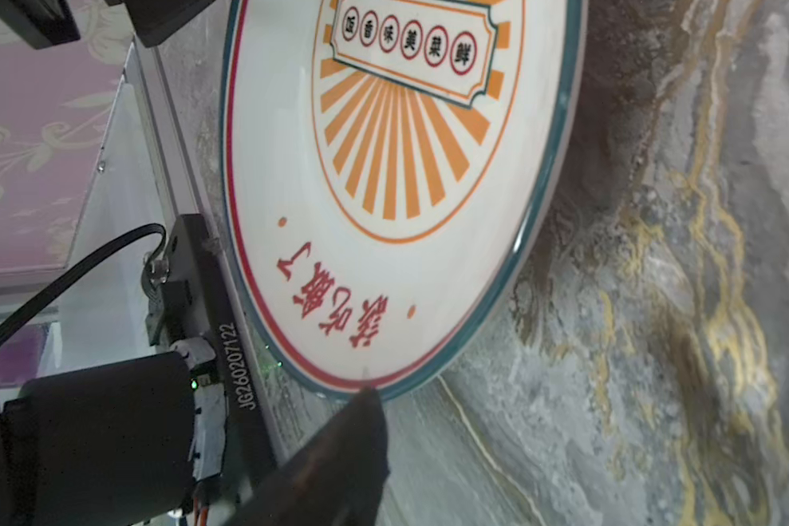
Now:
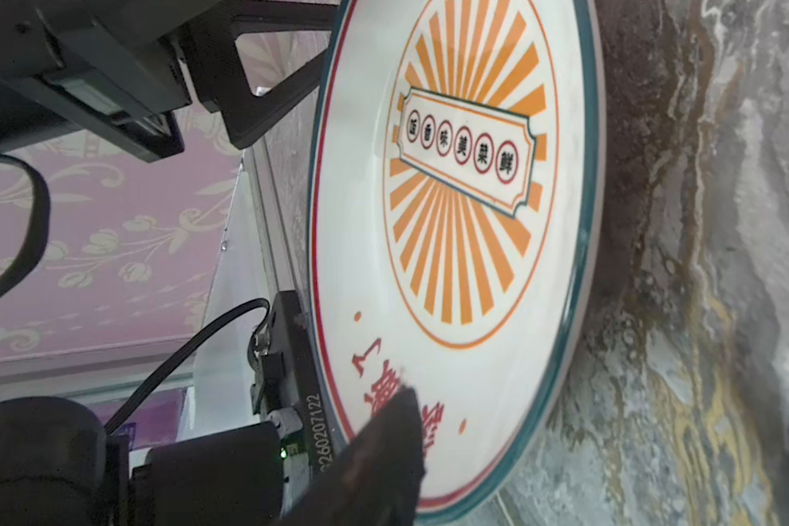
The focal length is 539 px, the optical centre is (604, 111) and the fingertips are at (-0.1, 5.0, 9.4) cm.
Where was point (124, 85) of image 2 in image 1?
out of view
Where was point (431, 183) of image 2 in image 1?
[372, 81]
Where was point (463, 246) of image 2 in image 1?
[409, 141]
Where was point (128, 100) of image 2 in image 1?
out of view
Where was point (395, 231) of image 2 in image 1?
[327, 133]
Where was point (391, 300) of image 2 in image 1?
[322, 203]
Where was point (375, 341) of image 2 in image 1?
[304, 245]
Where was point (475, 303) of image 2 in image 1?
[424, 197]
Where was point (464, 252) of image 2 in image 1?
[411, 147]
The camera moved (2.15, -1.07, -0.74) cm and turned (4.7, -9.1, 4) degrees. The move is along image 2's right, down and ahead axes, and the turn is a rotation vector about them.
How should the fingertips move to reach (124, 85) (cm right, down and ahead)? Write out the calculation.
In image 1: out of view, so can't triangulate
Depth by eye ≈ 16.0 cm
Right of the camera = (x - centre x) · depth / focal length = (124 - 604) · 16.0 / 539 = -14.2 cm
Down from the camera = (y - centre y) · depth / focal length = (85 - 111) · 16.0 / 539 = -0.8 cm
Offset = (right, down, depth) - fingertips = (-14.2, -0.8, 16.0) - (-0.1, 5.0, 9.4) = (-14.1, -5.8, 6.6) cm
Between the fingers? no
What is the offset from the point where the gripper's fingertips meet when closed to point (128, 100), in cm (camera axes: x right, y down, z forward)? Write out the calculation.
In image 1: out of view, so can't triangulate
Depth by eye ≈ 16.9 cm
Right of the camera = (x - centre x) · depth / focal length = (128 - 604) · 16.9 / 539 = -14.9 cm
Down from the camera = (y - centre y) · depth / focal length = (100 - 111) · 16.9 / 539 = -0.3 cm
Offset = (right, down, depth) - fingertips = (-14.9, -0.3, 16.9) - (-0.1, 5.0, 9.4) = (-14.8, -5.3, 7.5) cm
Between the fingers? no
